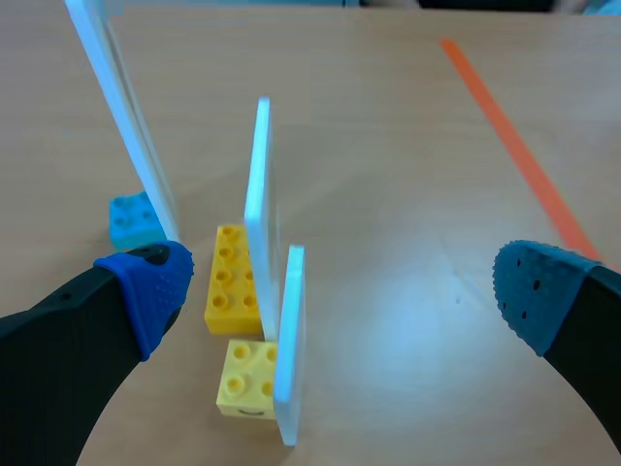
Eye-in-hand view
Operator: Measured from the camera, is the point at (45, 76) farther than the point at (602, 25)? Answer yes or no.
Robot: No.
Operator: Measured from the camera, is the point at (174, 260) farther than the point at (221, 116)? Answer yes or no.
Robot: No.
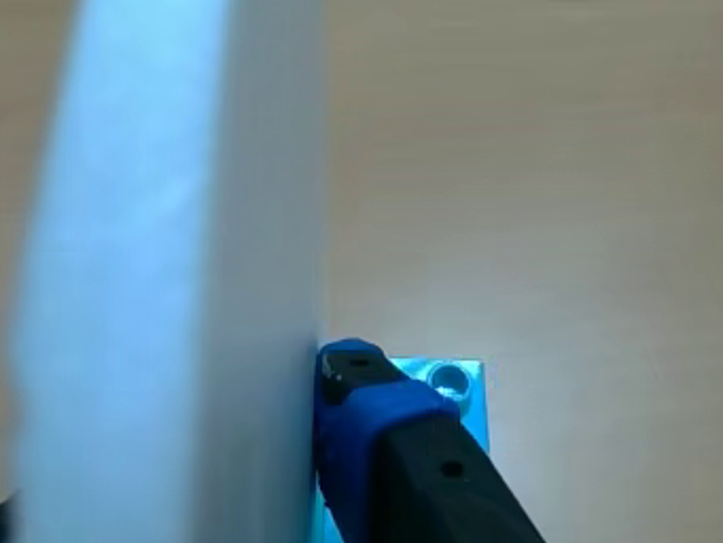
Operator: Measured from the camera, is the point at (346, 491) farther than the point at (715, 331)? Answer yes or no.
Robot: No.
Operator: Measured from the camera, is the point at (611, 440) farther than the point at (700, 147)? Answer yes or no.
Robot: No.
